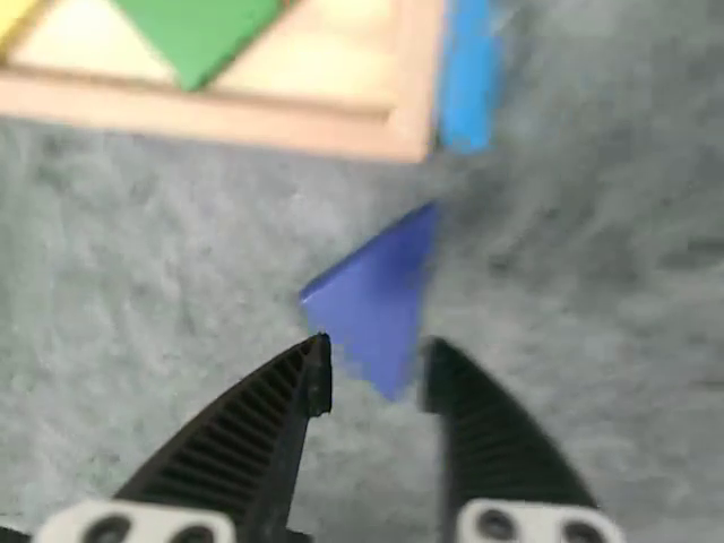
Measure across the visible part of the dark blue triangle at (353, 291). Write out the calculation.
Actual span: about 3.4 cm
Edge pixels: (309, 284), (421, 303)
Span in the image = sqrt((421 - 309)^2 + (303 - 284)^2) = 114 px
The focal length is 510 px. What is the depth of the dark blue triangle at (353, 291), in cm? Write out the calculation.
Distance from the camera = focal length * actual span / span in the image = 510 * 3.4 / 114 = 15.2 cm
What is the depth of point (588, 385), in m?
0.165
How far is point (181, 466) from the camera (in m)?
0.084
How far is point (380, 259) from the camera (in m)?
0.144
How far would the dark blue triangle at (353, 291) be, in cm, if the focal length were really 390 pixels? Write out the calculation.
Distance from the camera = focal length * actual span / span in the image = 390 * 3.4 / 114 = 11.6 cm
